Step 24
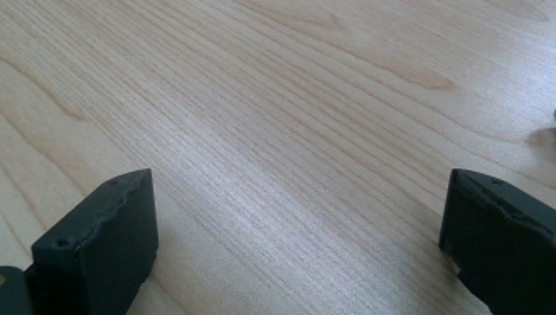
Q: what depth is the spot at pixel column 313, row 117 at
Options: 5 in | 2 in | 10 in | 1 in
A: 5 in
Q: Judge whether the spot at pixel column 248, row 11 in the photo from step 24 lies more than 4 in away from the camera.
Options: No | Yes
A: Yes
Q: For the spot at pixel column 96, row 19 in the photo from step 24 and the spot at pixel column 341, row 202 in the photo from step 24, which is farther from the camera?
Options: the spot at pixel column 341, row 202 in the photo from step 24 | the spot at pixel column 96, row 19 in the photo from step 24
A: the spot at pixel column 96, row 19 in the photo from step 24
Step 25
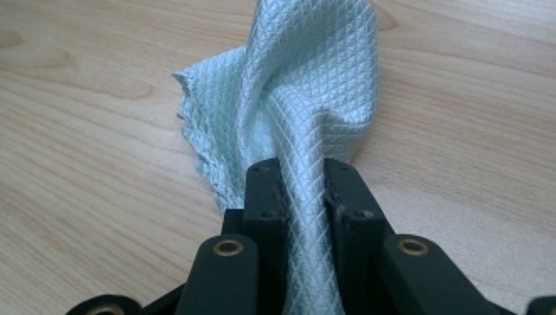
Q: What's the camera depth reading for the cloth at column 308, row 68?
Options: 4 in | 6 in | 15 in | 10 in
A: 4 in
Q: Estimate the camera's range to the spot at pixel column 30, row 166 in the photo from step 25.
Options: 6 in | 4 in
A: 6 in
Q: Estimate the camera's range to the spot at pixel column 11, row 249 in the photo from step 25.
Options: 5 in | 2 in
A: 5 in
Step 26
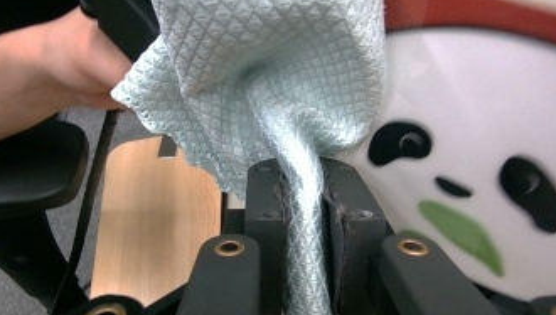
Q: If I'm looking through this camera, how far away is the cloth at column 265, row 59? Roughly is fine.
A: 3 in
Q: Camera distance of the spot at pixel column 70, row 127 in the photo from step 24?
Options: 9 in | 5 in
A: 5 in
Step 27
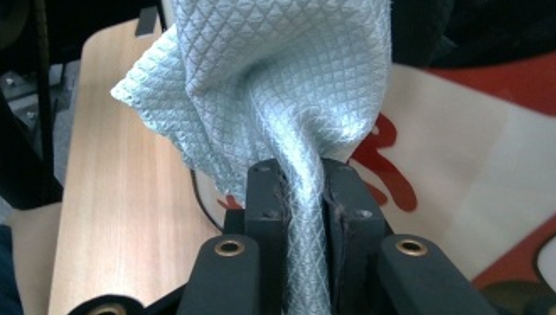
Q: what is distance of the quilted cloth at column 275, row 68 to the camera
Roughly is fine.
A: 3 in
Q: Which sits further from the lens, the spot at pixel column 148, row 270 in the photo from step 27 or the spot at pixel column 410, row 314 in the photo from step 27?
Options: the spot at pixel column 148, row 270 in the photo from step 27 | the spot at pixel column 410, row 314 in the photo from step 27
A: the spot at pixel column 148, row 270 in the photo from step 27
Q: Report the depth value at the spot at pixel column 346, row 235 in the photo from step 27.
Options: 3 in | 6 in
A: 3 in
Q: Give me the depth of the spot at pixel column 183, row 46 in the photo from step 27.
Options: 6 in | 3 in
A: 3 in
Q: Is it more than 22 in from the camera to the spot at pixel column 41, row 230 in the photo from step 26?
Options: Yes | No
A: No
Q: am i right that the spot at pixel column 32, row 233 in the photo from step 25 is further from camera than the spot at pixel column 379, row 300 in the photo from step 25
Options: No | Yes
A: Yes
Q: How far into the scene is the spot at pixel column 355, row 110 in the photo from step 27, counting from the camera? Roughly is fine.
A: 4 in
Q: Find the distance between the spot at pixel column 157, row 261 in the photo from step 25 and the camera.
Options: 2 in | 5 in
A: 5 in
